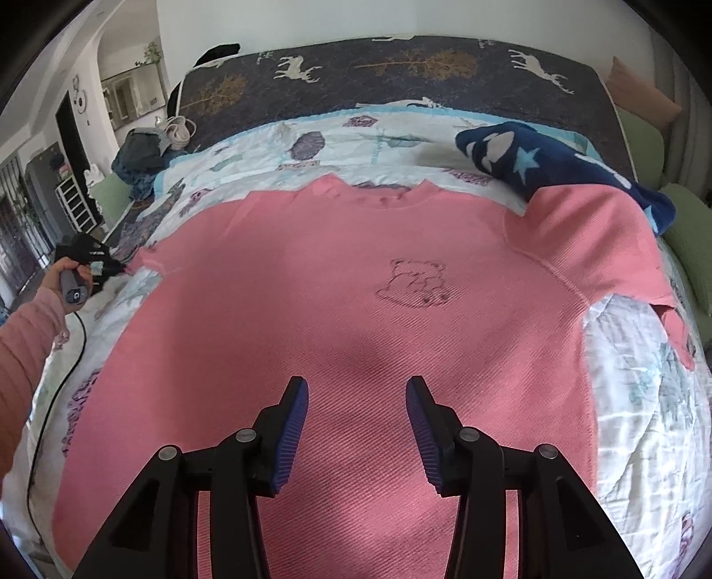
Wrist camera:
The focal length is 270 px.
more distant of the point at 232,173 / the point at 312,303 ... The point at 232,173
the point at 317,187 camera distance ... 0.316 meters
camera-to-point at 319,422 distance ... 0.135 meters
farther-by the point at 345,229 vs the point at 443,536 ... 0.161 meters
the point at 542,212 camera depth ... 0.208 meters
